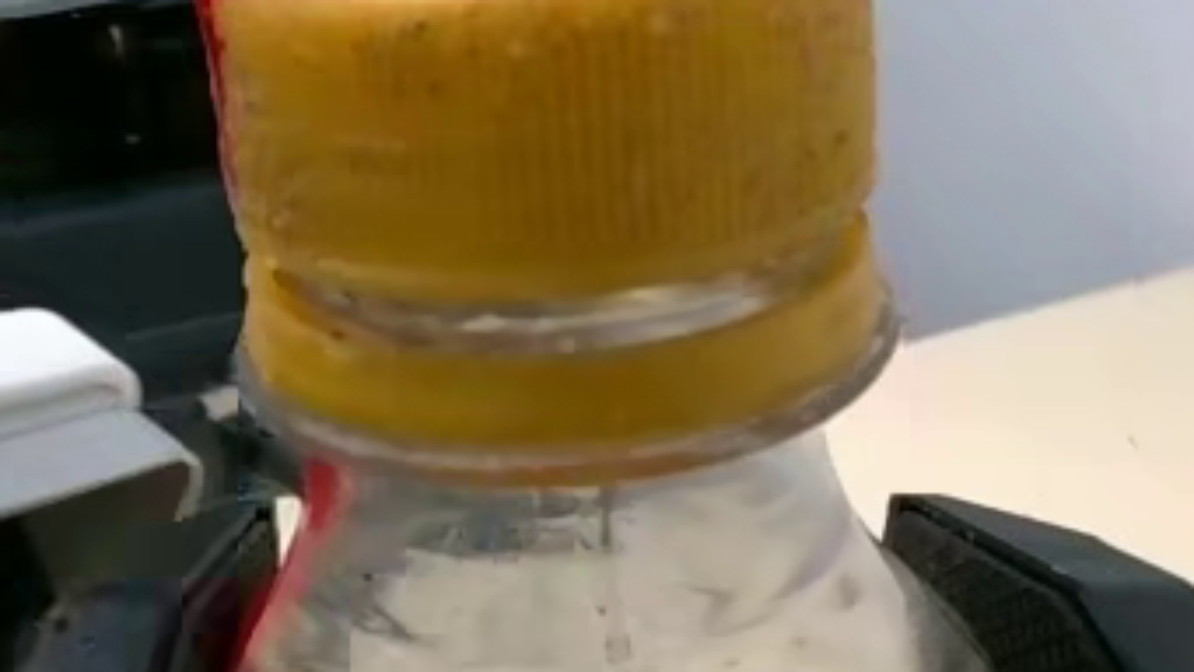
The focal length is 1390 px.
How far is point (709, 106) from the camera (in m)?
0.060
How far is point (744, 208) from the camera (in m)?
0.062
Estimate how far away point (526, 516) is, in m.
0.069
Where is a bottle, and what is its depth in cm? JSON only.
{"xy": [498, 162], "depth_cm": 6.0}
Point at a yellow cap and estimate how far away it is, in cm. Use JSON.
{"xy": [568, 96], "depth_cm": 5.9}
